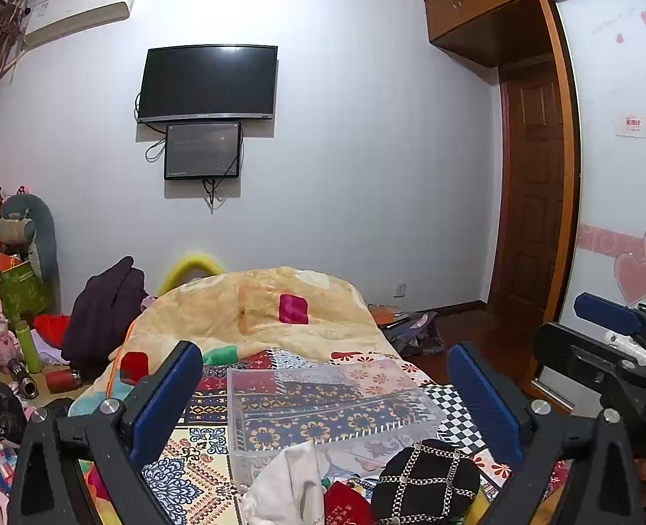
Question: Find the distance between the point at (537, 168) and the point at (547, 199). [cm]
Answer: 24.2 cm

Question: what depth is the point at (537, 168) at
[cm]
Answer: 159.3 cm

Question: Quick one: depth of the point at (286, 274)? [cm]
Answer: 90.6 cm

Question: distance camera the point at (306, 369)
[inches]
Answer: 16.3 in

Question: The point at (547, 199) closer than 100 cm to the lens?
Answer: No

